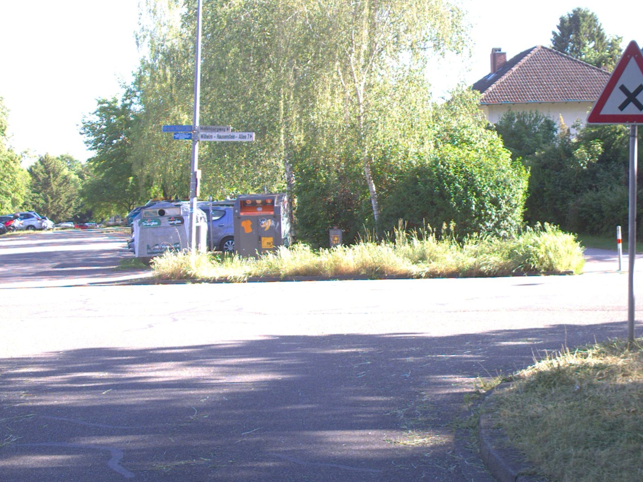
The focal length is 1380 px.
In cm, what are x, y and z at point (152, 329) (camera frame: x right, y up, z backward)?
(-216, -113, -1775)

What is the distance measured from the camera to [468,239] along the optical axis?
3521 centimetres

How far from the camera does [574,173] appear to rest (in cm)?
4757

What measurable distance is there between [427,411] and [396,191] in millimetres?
26358

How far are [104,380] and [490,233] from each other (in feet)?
63.2

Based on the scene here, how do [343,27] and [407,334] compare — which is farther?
[343,27]

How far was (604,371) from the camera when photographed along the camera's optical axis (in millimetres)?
10693

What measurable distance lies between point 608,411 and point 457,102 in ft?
108

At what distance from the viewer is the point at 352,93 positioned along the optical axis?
35.0m

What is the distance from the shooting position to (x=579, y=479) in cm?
723

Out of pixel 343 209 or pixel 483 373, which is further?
pixel 343 209

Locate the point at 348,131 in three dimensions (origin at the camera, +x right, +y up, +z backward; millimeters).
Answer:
(681, 2752, -35106)

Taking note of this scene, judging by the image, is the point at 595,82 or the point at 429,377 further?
the point at 595,82

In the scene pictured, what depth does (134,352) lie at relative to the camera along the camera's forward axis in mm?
14984

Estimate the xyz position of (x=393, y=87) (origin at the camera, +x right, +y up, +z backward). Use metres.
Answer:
(1.82, 3.84, -34.81)

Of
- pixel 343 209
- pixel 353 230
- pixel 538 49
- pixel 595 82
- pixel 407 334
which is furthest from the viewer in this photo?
pixel 538 49

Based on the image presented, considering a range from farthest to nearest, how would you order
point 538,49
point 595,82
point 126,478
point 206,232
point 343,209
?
1. point 538,49
2. point 595,82
3. point 343,209
4. point 206,232
5. point 126,478

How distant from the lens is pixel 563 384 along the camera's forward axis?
10198mm

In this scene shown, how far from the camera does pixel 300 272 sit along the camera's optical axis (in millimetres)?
30751

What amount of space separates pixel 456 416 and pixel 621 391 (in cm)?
123

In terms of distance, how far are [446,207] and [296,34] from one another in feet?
18.6

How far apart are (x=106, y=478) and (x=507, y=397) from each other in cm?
372

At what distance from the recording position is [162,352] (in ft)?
49.0
